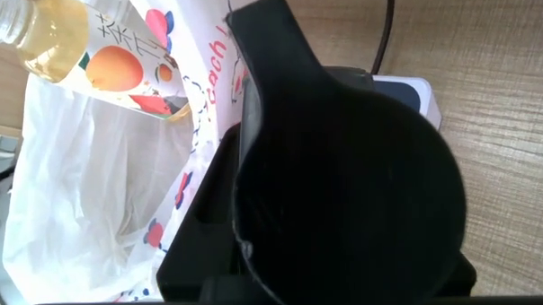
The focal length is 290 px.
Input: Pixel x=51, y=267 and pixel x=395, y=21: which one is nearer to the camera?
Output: pixel x=395, y=21
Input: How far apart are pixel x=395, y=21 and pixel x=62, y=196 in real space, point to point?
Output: roughly 346mm
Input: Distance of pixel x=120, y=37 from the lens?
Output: roughly 242mm
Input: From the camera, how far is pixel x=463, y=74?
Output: roughly 192mm
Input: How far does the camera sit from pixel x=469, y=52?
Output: roughly 193mm
